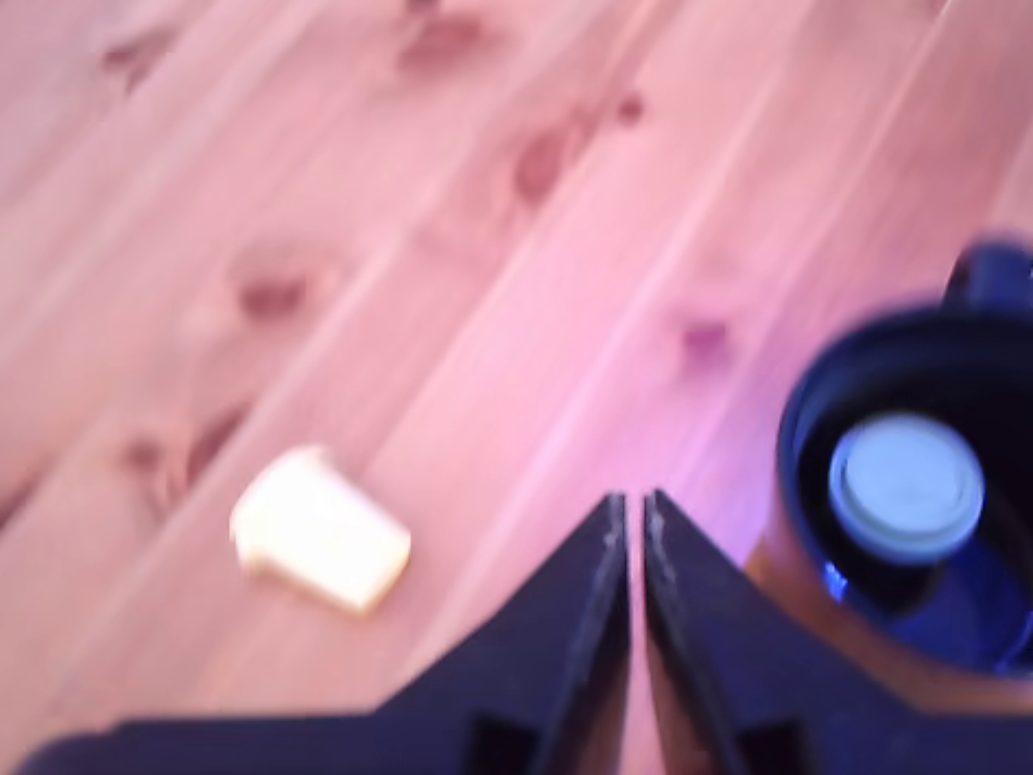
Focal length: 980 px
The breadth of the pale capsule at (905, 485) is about 3.6 centimetres.
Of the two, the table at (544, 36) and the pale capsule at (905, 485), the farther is the table.
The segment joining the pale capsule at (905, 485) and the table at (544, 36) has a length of 23.6 centimetres.
